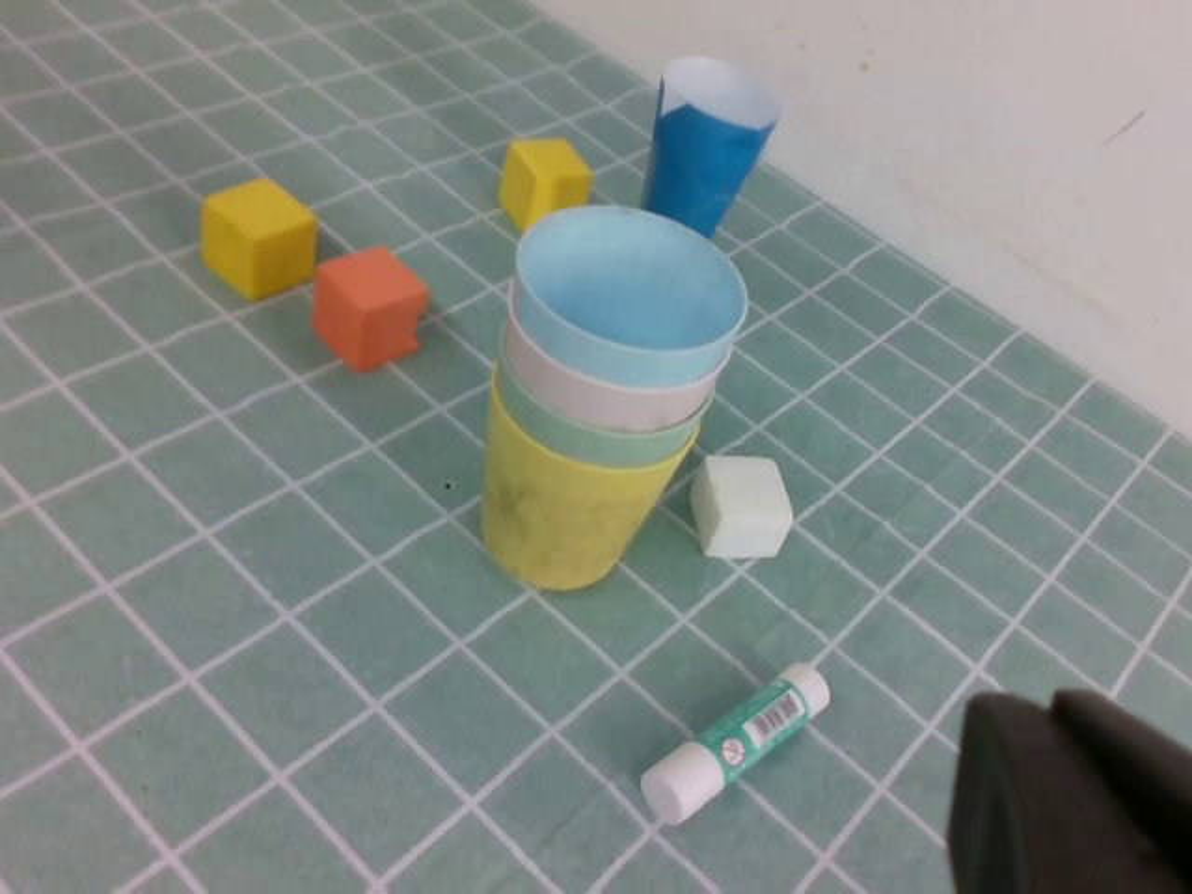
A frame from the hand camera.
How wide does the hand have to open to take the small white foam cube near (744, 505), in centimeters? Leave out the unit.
5

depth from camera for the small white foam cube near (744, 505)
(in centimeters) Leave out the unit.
50

